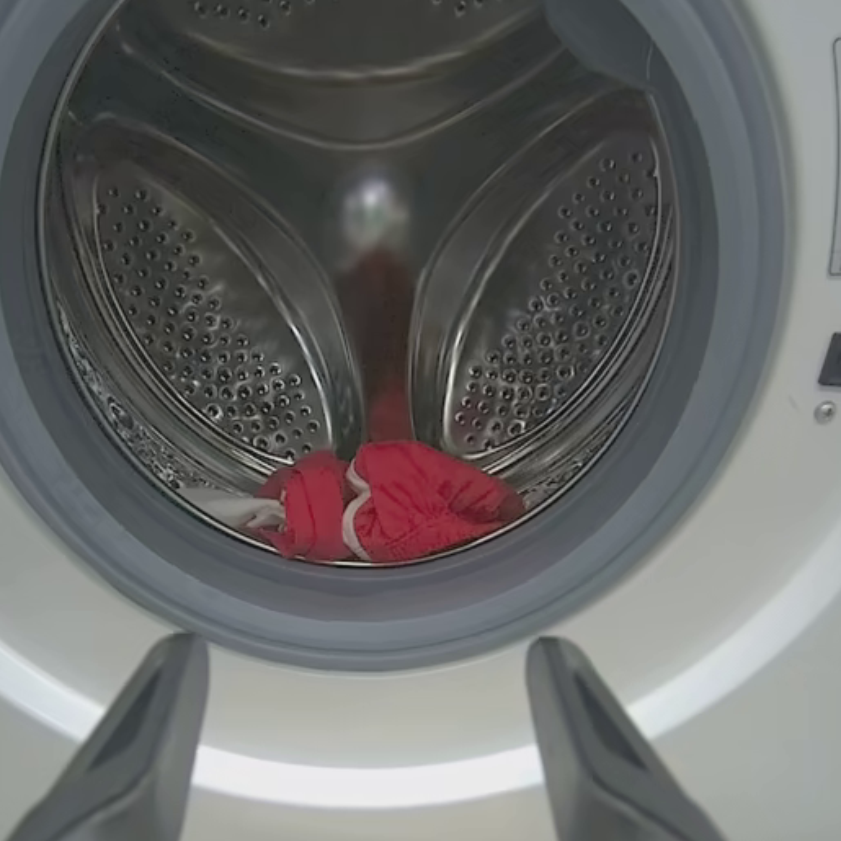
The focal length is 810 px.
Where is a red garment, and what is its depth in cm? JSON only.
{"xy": [392, 507], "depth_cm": 41.9}
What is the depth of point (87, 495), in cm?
34.9
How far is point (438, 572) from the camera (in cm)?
39.4
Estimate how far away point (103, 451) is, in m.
0.374
